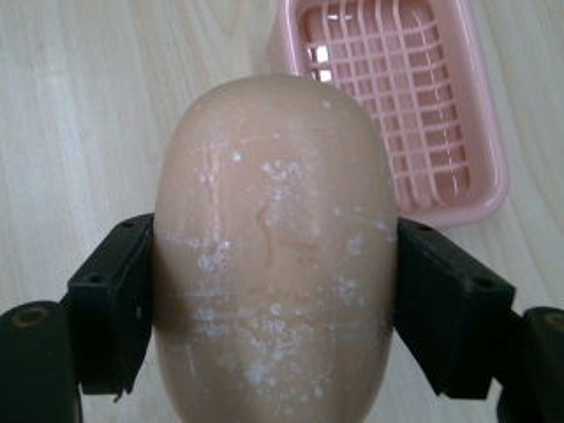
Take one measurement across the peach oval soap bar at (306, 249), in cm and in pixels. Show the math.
Physical size ≈ 5.1 cm
Opposite edges: (154, 249), (395, 249)
Size in pixels = 395 - 154 = 241 px
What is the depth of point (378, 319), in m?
0.08
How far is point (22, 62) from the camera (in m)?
0.20
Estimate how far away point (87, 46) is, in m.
0.20
